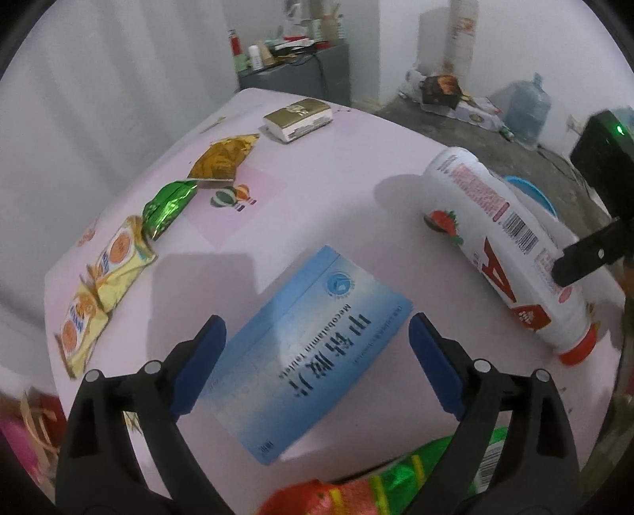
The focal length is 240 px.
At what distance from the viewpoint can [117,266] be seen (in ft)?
0.589

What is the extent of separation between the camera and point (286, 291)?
0.475 ft

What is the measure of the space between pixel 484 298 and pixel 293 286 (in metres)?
0.144

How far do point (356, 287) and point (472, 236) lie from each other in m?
0.086

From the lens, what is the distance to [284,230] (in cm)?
20.5

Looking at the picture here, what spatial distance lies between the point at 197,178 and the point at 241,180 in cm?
4.9

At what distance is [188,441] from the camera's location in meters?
0.119

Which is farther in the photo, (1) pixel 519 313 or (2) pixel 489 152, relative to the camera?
(2) pixel 489 152

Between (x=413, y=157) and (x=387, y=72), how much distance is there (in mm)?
1205

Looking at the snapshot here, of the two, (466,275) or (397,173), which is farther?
(397,173)

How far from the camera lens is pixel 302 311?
0.137 m

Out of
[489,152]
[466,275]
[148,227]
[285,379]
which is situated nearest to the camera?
[285,379]

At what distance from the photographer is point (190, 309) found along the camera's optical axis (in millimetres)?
175

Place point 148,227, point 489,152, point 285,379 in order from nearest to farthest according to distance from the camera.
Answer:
1. point 285,379
2. point 148,227
3. point 489,152

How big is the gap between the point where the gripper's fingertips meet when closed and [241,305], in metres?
0.073

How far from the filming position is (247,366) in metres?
0.123

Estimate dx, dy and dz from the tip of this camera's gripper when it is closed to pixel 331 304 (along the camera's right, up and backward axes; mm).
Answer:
(8, 5, -6)

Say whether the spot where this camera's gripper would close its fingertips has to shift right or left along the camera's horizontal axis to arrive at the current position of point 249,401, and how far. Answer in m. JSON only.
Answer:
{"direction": "left", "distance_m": 0.038}

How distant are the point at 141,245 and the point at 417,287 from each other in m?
0.249

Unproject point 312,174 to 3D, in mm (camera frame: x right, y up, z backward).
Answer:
(-6, 78, -238)

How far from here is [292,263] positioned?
0.615 feet

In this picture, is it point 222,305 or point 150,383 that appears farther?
point 222,305

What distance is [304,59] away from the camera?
0.706 m

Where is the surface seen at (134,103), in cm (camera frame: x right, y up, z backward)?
(-56.0, 45.2, -47.2)

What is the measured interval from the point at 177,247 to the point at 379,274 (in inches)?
7.37

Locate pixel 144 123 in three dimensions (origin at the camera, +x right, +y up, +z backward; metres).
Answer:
(-0.551, 0.406, -0.542)

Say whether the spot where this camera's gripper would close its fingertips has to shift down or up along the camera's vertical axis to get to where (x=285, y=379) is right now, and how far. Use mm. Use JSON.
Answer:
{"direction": "down", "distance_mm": 34}
